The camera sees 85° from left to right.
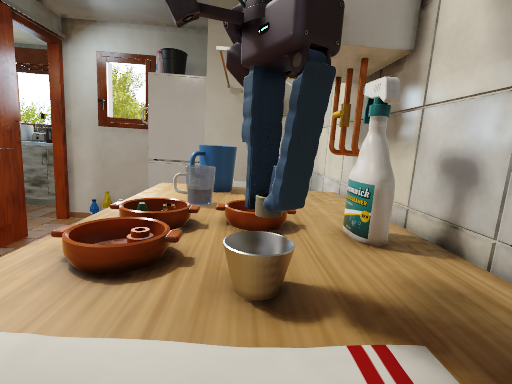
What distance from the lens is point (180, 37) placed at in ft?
10.90

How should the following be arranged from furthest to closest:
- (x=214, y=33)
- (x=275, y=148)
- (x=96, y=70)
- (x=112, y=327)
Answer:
(x=96, y=70), (x=214, y=33), (x=275, y=148), (x=112, y=327)

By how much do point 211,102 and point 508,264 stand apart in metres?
2.61

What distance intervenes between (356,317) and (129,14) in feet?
12.32

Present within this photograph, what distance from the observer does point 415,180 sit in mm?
560

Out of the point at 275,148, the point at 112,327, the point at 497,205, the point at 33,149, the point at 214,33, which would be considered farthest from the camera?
the point at 33,149

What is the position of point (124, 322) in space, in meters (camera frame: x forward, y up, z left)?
(0.226, -0.106, 0.107)

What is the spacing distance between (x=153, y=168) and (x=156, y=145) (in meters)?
0.24

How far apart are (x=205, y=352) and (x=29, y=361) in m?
0.11

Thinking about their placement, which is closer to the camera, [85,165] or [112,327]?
[112,327]

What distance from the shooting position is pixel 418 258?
16.15 inches

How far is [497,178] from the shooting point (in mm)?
381

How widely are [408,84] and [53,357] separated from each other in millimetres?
711

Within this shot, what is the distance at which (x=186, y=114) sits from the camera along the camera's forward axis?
2.78m

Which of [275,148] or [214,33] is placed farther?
[214,33]

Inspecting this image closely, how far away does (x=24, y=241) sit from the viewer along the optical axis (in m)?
2.73

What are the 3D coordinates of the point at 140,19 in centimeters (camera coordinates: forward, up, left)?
(314.8, 194.5, 130.2)

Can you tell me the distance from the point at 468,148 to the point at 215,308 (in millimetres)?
443

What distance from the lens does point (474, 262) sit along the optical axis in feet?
1.35

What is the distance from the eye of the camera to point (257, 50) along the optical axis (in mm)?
259

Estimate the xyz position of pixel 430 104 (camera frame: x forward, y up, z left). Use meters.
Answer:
(0.529, 0.166, -0.331)

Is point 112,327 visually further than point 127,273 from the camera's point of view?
No

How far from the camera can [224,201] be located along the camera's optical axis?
0.73 metres
